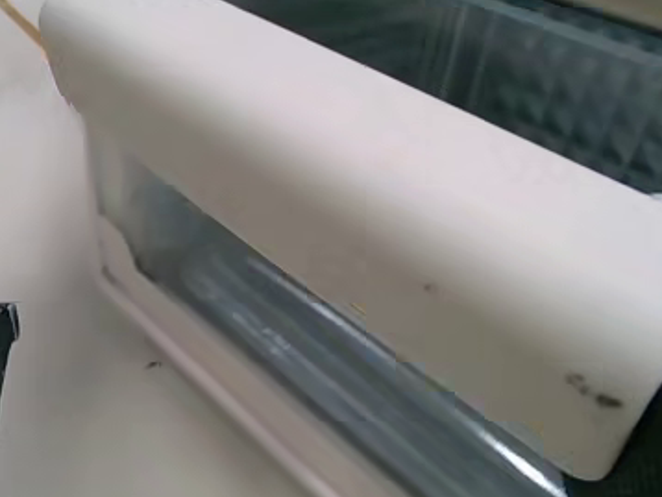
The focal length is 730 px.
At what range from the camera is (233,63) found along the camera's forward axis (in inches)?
4.38

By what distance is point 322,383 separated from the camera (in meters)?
0.224

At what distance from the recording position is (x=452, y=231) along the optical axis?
0.277 ft

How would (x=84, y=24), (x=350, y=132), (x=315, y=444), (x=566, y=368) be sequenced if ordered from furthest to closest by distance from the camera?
(x=315, y=444) → (x=84, y=24) → (x=350, y=132) → (x=566, y=368)

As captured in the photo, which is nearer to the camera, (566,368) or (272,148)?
(566,368)

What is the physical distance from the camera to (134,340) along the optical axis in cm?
27.6

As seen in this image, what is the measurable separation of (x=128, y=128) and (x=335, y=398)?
0.119 m

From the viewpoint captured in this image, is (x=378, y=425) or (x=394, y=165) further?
(x=378, y=425)

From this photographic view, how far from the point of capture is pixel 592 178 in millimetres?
88

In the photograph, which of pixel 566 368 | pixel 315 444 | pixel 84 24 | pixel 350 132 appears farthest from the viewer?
pixel 315 444

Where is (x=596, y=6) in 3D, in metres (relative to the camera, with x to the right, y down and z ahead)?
(0.042, -0.038, 0.123)

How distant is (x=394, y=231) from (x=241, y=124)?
0.030 m

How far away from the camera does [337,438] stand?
206mm

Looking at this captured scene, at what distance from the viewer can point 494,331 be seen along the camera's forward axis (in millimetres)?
81

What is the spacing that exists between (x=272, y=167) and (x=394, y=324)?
27mm

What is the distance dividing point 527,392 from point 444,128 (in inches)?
1.39

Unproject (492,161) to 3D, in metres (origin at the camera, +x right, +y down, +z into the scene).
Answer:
(0.019, -0.010, 0.091)

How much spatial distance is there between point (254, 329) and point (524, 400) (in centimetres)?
15.9

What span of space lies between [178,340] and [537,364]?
17.8cm

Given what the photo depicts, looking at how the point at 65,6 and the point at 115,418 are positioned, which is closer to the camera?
the point at 65,6

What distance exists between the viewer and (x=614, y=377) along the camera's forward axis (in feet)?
0.244

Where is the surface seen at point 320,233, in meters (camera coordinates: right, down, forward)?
(-0.002, -0.002, 0.099)

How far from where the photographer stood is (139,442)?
9.33 inches
